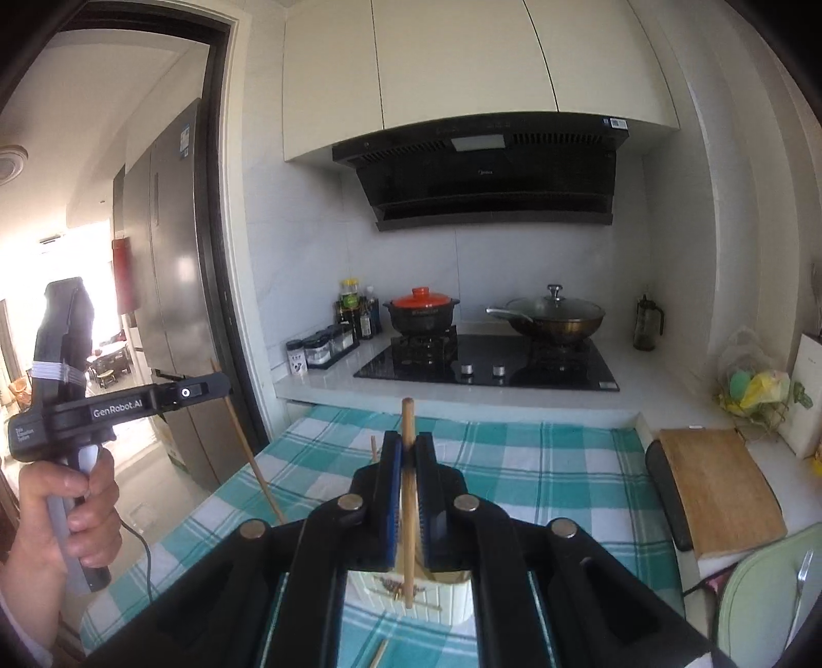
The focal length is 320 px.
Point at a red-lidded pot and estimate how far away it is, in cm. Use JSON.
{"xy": [424, 312], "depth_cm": 94.8}
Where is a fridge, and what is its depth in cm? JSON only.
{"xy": [158, 188], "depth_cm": 82.2}
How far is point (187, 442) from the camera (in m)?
1.342
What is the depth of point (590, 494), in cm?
45.8
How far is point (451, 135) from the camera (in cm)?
71.4
